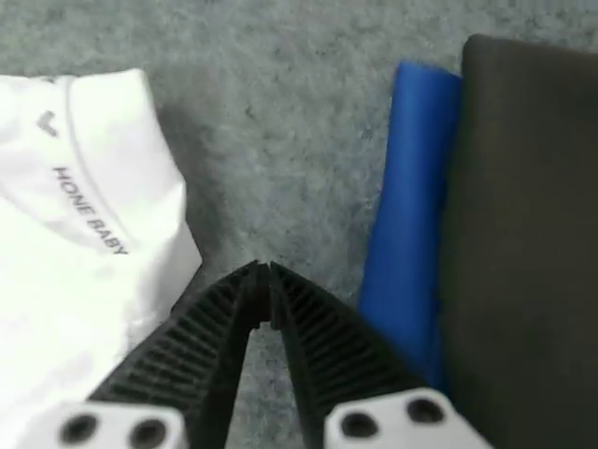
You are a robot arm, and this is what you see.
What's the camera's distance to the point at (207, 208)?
126 mm
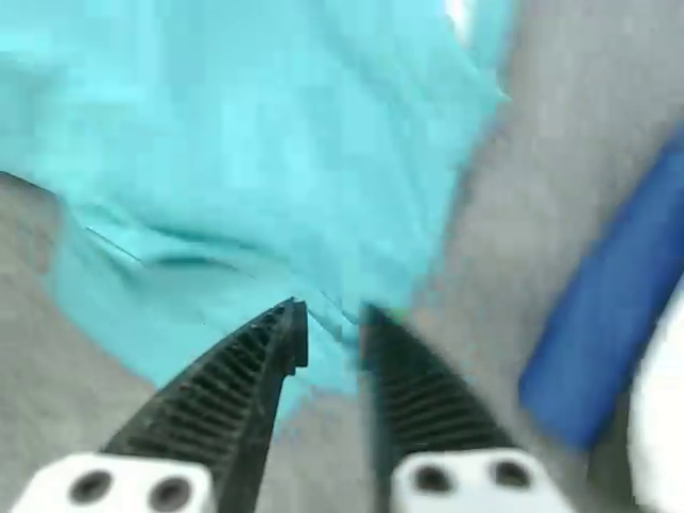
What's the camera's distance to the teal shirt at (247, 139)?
192 mm
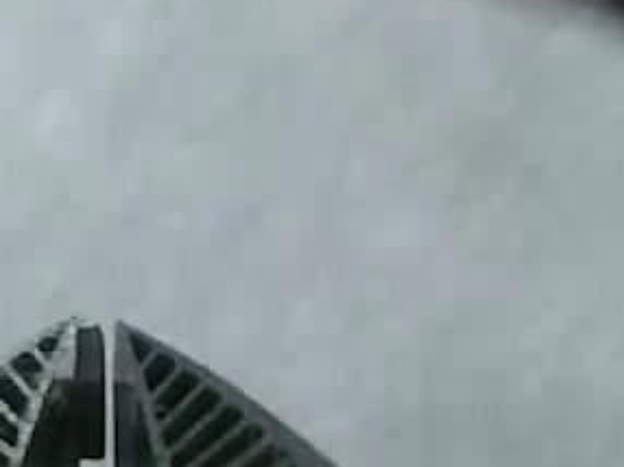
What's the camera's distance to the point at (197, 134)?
300 mm
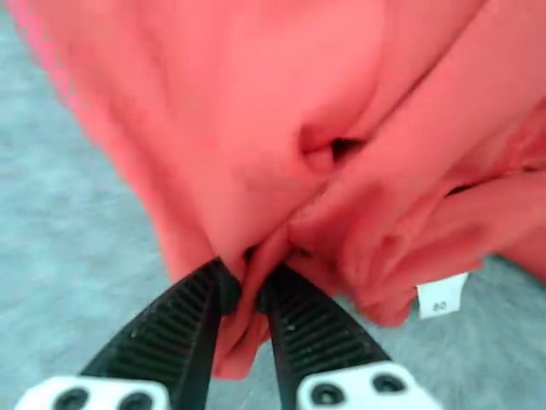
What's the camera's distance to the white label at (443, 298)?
123 mm
